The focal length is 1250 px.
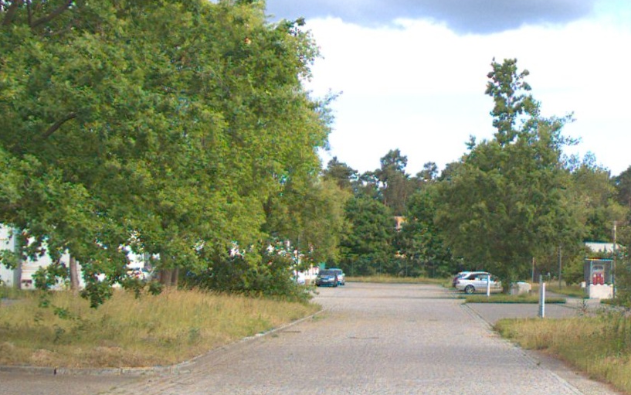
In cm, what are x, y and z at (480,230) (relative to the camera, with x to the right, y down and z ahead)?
(1018, 193, 7642)

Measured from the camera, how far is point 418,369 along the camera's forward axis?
20.1 metres

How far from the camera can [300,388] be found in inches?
663

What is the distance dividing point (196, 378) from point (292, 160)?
20.3 m

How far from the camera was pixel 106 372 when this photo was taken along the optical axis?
18945 mm

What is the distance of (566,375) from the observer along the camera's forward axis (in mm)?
18930

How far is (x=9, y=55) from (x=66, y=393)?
603cm

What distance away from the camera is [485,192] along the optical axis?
72.5 metres

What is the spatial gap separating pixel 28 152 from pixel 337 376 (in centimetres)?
540

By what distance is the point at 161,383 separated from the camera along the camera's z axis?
18361 millimetres

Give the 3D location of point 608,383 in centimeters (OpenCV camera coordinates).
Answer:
(417, 253, 1737)

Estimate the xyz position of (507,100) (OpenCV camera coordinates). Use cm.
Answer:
(1169, -565, 7545)

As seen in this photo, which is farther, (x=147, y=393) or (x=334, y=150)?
(x=334, y=150)

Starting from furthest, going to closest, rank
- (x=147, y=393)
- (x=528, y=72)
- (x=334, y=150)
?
(x=528, y=72) → (x=334, y=150) → (x=147, y=393)

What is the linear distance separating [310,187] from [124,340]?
84.1ft

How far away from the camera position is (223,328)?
90.2 feet

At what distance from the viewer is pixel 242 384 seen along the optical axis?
17457 mm

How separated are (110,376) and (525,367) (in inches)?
262

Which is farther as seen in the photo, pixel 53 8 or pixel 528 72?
pixel 528 72

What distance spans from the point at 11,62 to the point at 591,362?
9.87 metres

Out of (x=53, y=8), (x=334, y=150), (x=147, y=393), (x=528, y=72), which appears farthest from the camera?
(x=528, y=72)

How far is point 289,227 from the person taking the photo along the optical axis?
161ft
